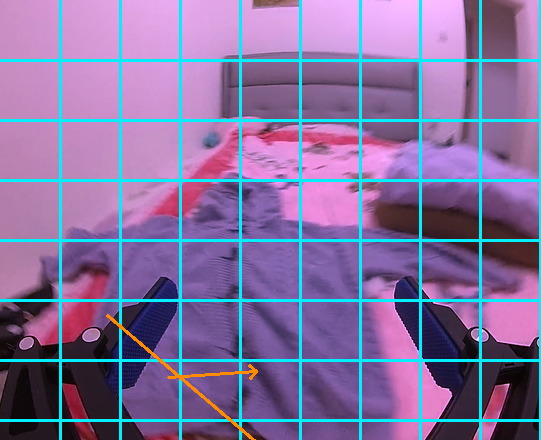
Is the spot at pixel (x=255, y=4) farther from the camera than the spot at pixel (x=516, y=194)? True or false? True
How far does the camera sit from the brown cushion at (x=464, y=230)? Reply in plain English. It's roughly 52.4 centimetres from the lens.
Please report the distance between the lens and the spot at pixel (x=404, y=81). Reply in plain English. Around 166.0 centimetres.
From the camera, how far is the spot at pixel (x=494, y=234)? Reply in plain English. Maybe 47.9 centimetres.
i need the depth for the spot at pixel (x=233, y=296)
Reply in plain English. About 46.2 centimetres.
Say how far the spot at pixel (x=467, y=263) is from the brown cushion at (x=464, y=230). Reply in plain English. Straight line: 8.3 centimetres.
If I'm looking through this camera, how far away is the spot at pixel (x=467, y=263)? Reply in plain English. The spot at pixel (x=467, y=263) sits about 48.9 centimetres away.
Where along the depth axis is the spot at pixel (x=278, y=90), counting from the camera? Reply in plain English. About 188.0 centimetres.
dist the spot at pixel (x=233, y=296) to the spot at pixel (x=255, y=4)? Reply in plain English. About 224.4 centimetres, straight-line.
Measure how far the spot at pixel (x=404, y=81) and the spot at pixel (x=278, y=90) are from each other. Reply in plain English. That's roughly 97.7 centimetres.
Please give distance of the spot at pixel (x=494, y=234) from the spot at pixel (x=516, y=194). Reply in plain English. ~10.9 centimetres
